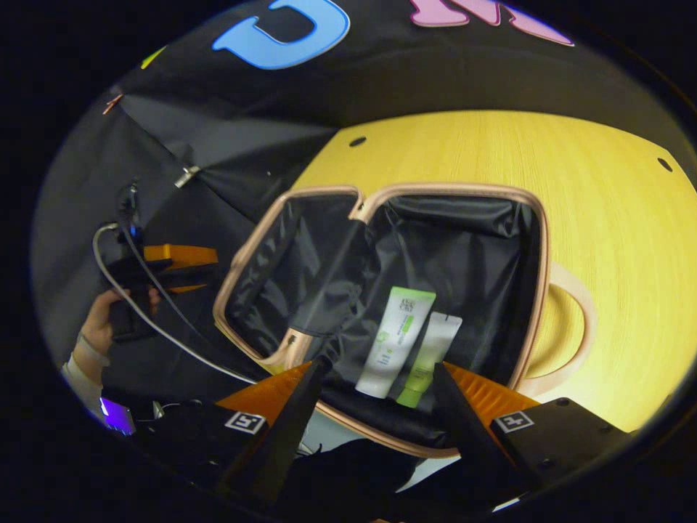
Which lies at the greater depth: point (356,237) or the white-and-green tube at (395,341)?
point (356,237)

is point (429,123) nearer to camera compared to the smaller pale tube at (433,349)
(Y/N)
N.

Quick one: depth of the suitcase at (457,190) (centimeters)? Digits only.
24.5

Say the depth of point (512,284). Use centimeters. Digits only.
19.6

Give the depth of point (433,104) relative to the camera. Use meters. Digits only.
0.444

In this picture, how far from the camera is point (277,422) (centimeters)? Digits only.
7.1

